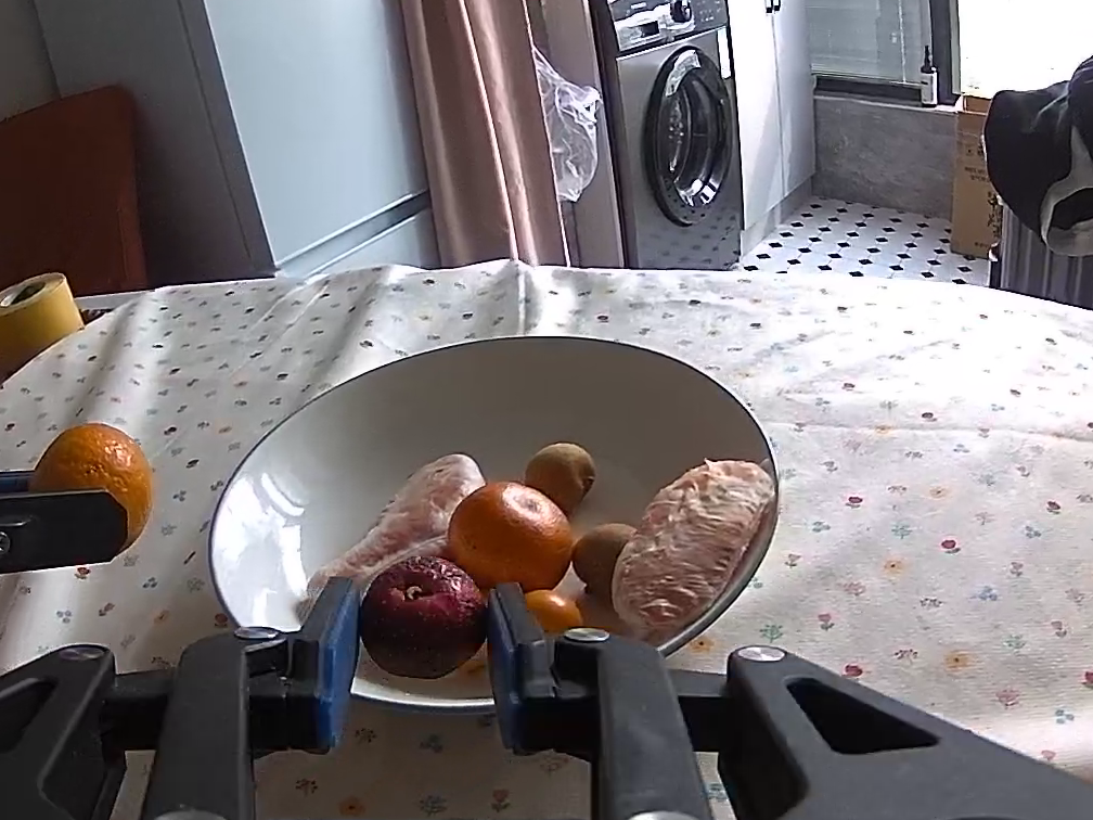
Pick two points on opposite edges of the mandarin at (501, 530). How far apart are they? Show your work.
Physical size ≈ 4.2 cm
Opposite edges: (466, 497), (558, 583)
Size in pixels = √((558 − 466)² + (583 − 497)²) = 126 px
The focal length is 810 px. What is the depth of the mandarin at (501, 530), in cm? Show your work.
Distance from the camera = focal length × physical size ÷ size in pixels = 810 × 4.2 ÷ 126 = 27.0 cm
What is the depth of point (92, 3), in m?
1.09
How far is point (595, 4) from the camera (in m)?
1.49
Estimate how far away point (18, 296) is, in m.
0.61
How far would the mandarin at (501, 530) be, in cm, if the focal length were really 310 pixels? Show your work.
Distance from the camera = focal length × physical size ÷ size in pixels = 310 × 4.2 ÷ 126 = 10.3 cm
